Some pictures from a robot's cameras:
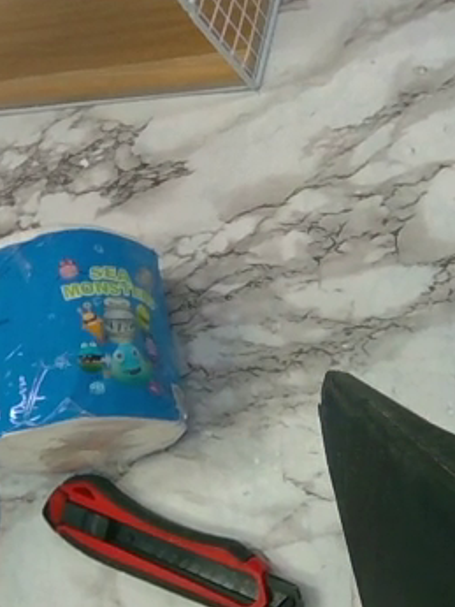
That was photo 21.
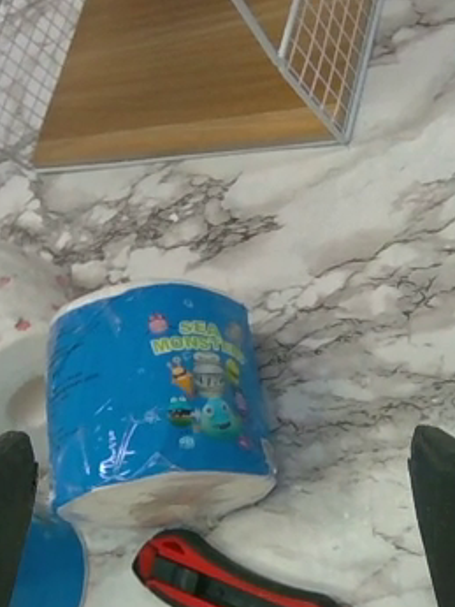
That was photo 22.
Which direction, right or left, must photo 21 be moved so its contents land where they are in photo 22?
right
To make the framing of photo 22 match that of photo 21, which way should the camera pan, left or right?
right
